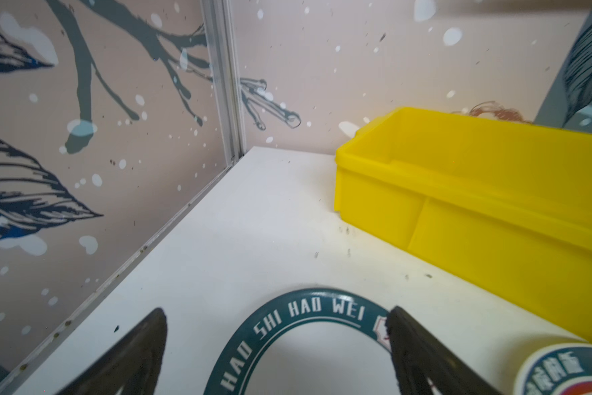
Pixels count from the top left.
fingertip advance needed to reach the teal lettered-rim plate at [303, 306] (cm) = 8.0
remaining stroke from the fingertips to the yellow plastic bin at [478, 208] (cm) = 11.3
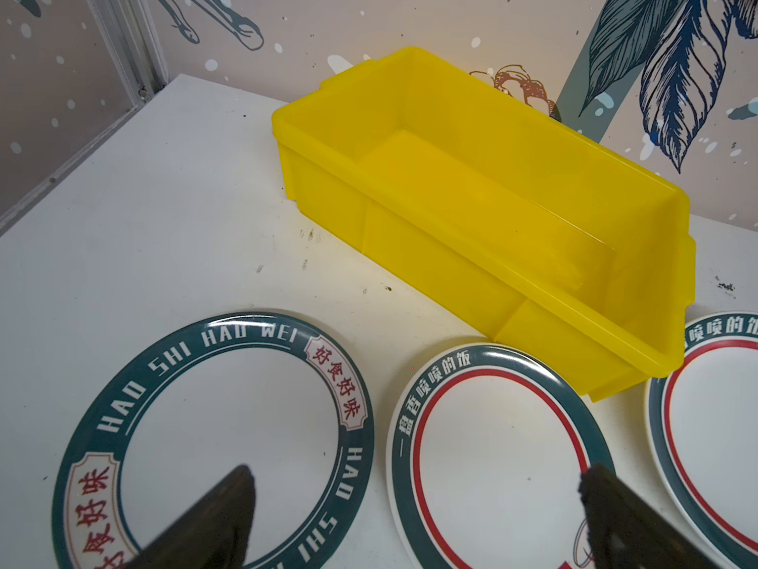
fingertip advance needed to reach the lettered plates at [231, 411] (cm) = 11.5
